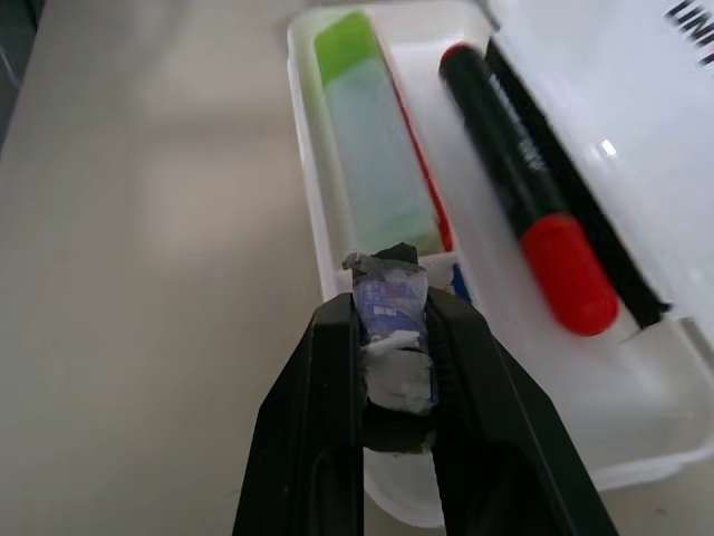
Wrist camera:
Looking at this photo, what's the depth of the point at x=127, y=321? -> Approximately 14.3 centimetres.
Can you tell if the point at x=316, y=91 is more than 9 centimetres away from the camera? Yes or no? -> yes
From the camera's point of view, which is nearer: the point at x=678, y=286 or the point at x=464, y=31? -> That's the point at x=678, y=286.
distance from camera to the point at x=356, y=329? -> Close to 7.7 centimetres.
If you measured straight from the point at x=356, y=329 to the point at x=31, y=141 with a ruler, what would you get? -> Somewhere around 19.9 centimetres.
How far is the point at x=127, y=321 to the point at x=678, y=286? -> My estimate is 17.5 centimetres.
